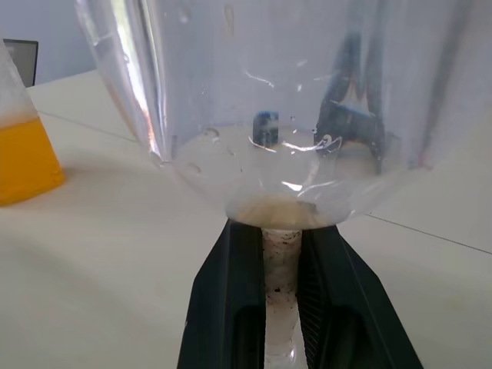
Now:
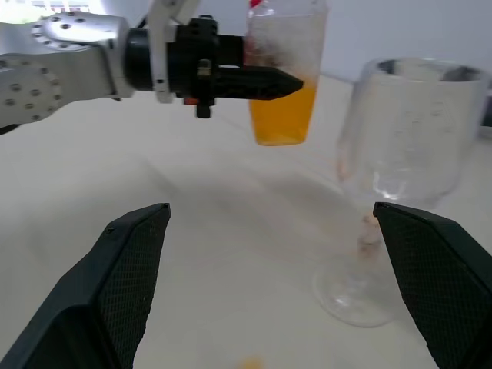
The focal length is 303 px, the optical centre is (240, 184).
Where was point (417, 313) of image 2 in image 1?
on the gripper
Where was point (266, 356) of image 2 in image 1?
out of view
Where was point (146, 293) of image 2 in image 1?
on the gripper
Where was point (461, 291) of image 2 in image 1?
on the gripper
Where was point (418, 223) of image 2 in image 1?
on the gripper
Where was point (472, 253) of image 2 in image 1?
on the gripper
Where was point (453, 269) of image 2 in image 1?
on the gripper
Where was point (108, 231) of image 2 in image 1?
on the gripper
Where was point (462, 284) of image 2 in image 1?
on the gripper
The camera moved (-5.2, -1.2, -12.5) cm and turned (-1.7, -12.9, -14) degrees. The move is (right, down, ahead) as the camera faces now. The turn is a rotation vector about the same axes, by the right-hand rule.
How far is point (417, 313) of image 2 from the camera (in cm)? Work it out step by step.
Same point in image 1: it moves with the camera, so can't triangulate
Depth by eye ≈ 7.9 cm
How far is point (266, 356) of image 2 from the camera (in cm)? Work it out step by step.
Same point in image 1: out of view, so can't triangulate
Depth by eye ≈ 20.0 cm
